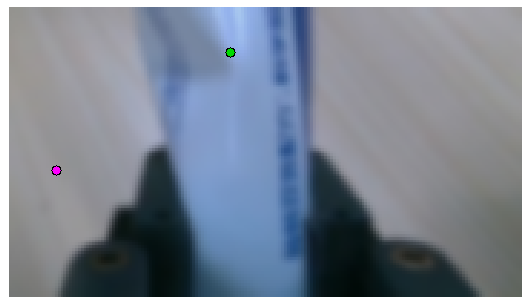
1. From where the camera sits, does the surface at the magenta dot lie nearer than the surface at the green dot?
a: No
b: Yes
a: No
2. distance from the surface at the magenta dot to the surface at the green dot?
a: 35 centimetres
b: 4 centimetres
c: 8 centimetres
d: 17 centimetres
d: 17 centimetres
